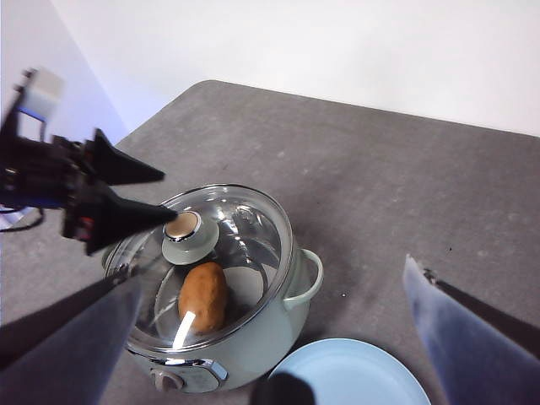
jaw tips to the potato at [203, 291] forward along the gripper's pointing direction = 11.1 inches
end-effector offset to the plate at [343, 370] = right 3.2 inches, down 11.3 inches, forward 9.6 inches
wrist cam up-down from the gripper's centerline to the potato at [203, 291] = down 7.9 inches
the potato at [203, 291] lateral position vs fingertips = left 3.5 inches
